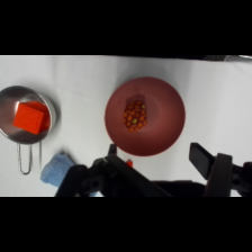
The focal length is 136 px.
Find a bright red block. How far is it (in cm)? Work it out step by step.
Position in the image: (29, 117)
Edge pixels: (28, 132), (38, 103)
Size in the image = √((38 - 28)² + (132 - 103)²) = 31 px
True size ≈ 7.1 cm
Distance from the camera = focal length × true size / size in the image = 136 × 7.1 / 31 = 31.1 cm
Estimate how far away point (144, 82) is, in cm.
30.7
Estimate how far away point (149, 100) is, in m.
0.342
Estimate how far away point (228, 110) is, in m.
0.351
